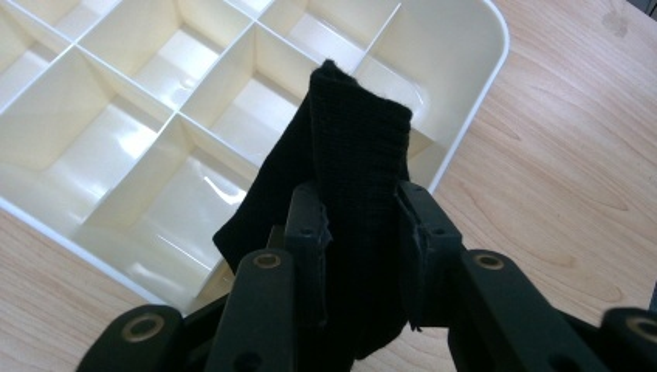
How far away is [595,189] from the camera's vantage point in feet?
0.817

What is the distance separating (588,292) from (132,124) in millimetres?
317

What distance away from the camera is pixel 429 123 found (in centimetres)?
22.4

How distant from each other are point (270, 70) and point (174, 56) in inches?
2.48

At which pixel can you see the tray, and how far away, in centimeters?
(93, 140), 19.4 centimeters

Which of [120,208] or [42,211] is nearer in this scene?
[42,211]

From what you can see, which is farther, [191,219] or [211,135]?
[191,219]

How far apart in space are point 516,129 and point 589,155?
0.206 ft

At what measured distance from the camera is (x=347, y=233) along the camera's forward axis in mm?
85

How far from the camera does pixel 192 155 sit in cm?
20.2

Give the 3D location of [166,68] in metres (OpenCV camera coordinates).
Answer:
(-0.102, -0.074, 0.211)

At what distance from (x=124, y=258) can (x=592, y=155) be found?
31.4 centimetres

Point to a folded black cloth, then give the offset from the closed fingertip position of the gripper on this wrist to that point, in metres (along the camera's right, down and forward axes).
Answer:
(352, 179), offset (-0.003, -0.008, -0.029)

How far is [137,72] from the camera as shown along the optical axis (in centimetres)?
20.7

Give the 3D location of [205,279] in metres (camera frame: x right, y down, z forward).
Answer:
(-0.068, 0.052, 0.185)

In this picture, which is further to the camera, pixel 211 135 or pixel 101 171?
pixel 101 171

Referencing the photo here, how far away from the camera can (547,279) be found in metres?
0.227

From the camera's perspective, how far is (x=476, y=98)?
0.509 feet

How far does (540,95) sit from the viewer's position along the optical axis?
259mm
